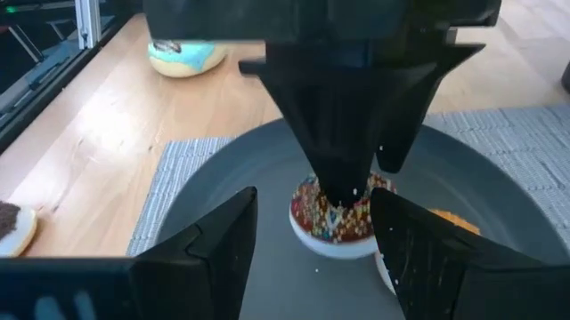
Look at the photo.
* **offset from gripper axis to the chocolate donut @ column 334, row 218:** right by 0.9cm, down by 0.8cm
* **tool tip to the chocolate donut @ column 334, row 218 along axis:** 0.8cm
